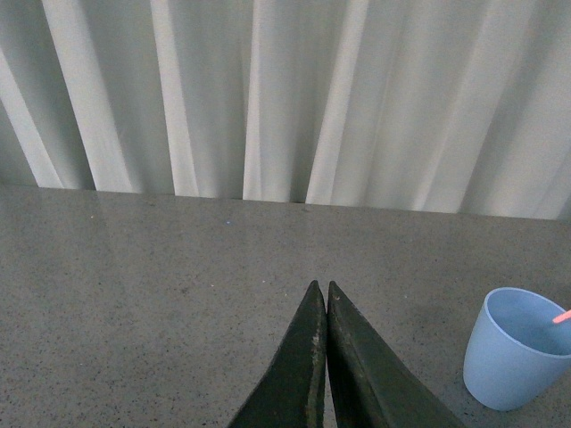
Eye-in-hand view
(1) Tell me if the blue cup at (513,358) is farther away than the point at (468,40). Write 1 for yes and 0 for no.
Solution: 0
(2) Tell me if the point at (321,86) is farther away than the point at (19,193). Write 1 for yes and 0 for no.
Solution: 0
(3) Tell me if the point at (298,125) is farther away than the point at (459,315). Write 1 for yes and 0 for no.
Solution: 1
(4) How far is the blue cup at (513,358) located from the point at (459,315)? Answer in inches. Use a full sentence.
Solution: The distance of the blue cup at (513,358) from the point at (459,315) is about 6.2 in.
(5) How far from the point at (298,125) is the point at (402,324)? Answer in inches. Use a full sentence.
Solution: The real-world distance between the point at (402,324) and the point at (298,125) is approximately 13.9 in.
(6) Based on this photo, what's the distance between the point at (321,86) and the point at (517,25)? Answer in inches. Use a full sentence.
Solution: The straight-line distance between the point at (321,86) and the point at (517,25) is 10.9 in.
(7) The point at (19,193) is how far from the point at (468,40)? Answer in inches. Use a full sentence.
Solution: Measured in 3D, the distance from the point at (468,40) to the point at (19,193) is 32.5 in.
